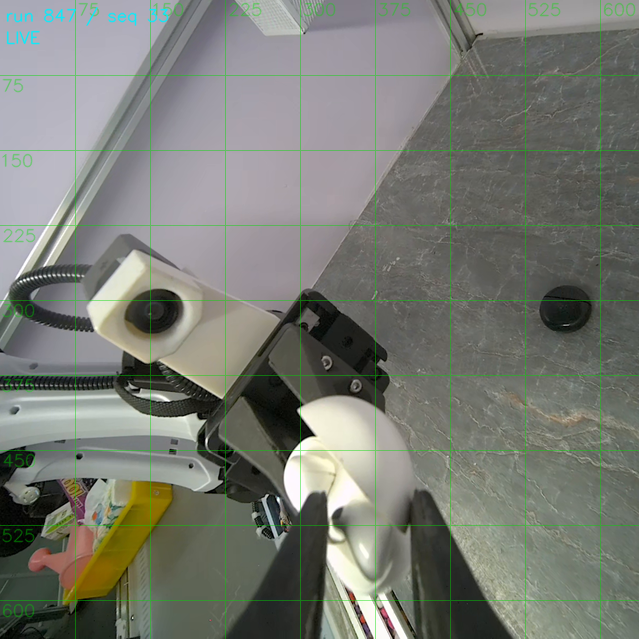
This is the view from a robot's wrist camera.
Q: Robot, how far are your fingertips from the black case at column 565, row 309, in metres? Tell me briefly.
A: I'd put it at 0.357 m.
